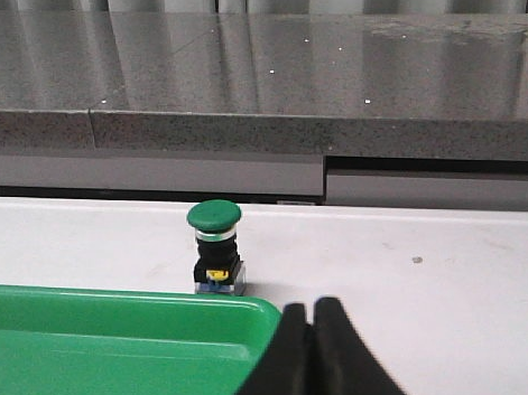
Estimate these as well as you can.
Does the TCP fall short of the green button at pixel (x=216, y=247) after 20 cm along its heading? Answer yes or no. Yes.
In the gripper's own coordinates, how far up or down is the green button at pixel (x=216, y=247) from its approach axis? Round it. 0.10 m down.
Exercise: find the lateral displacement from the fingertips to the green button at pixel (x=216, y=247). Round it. 0.07 m to the left.
